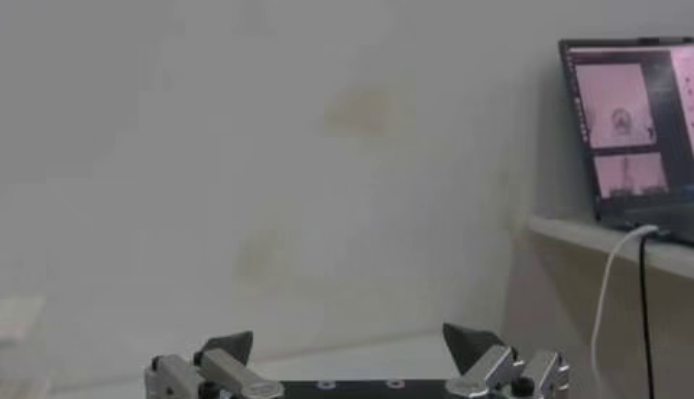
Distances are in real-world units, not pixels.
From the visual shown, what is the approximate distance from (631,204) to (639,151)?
83 mm

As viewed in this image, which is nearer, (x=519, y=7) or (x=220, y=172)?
(x=220, y=172)

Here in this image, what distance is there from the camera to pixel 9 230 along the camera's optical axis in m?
0.529

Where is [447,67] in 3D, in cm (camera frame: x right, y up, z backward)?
(13.6, 17.9, -66.5)

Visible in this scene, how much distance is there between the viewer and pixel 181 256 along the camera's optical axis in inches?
23.04

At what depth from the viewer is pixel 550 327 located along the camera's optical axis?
76.1 cm

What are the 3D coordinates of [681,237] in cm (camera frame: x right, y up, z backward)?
(35.4, -4.1, -51.4)

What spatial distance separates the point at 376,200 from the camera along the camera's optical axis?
654 millimetres

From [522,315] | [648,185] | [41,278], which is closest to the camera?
[41,278]

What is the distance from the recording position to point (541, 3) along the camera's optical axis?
69.9 cm

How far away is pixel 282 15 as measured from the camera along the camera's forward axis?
1.946 ft

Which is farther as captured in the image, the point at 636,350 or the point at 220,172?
the point at 636,350

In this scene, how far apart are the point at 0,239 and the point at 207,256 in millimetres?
234

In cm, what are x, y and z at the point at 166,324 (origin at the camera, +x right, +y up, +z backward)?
(-22.9, -15.9, -58.7)

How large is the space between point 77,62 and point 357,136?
0.343 m

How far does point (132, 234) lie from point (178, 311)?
11.2 cm

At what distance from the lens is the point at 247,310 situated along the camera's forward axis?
61.5 centimetres

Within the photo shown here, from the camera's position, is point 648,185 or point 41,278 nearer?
point 41,278

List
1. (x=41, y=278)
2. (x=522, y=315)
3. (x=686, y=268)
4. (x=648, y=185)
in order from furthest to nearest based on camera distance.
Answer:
(x=522, y=315) → (x=648, y=185) → (x=41, y=278) → (x=686, y=268)

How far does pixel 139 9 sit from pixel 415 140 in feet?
1.237

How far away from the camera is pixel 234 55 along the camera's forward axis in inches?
22.88

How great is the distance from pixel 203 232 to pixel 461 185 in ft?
1.193

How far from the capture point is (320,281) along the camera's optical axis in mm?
641
